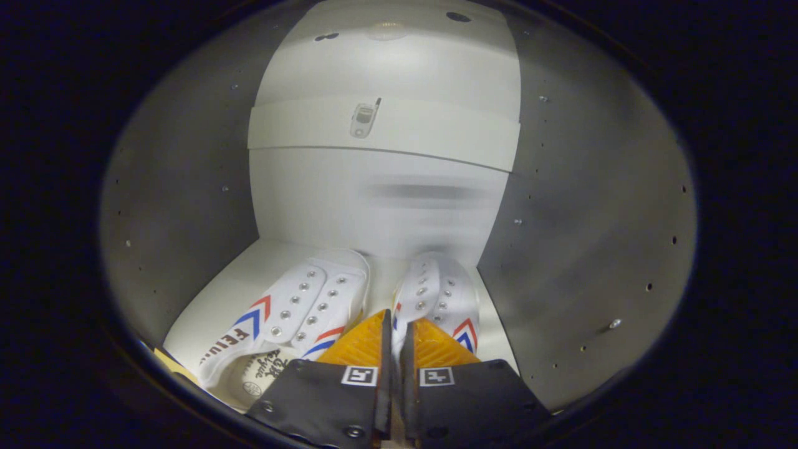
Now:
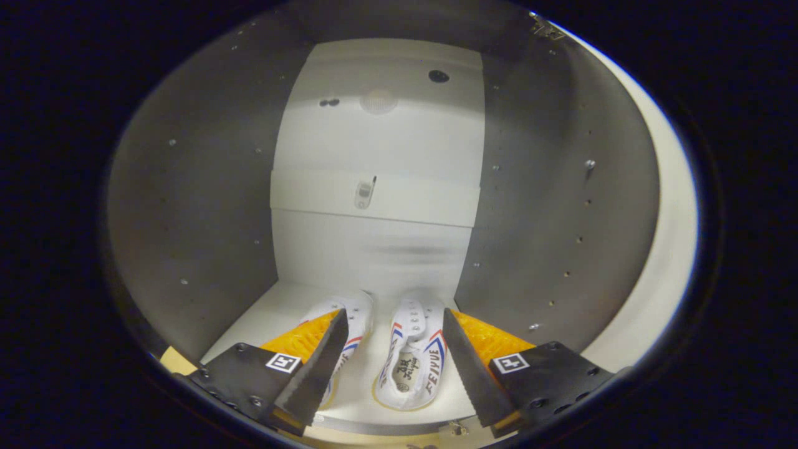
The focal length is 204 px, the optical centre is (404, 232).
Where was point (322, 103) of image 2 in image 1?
[317, 39]
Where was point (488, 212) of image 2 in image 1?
[533, 149]
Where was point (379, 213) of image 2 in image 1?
[383, 144]
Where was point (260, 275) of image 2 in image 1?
[233, 232]
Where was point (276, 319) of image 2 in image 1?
[244, 289]
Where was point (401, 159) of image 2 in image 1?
[415, 80]
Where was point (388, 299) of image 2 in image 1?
[392, 263]
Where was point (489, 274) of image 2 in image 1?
[538, 234]
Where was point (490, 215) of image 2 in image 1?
[538, 152]
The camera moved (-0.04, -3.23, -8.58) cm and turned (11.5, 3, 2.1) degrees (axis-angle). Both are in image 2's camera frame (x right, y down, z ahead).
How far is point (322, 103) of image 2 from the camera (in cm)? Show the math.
Same point in image 1: (317, 39)
Lens distortion: too large to triangulate
Depth: about 25.7 cm
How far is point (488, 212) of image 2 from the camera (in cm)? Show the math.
Same point in image 1: (533, 149)
Lens distortion: too large to triangulate
Depth: about 26.4 cm
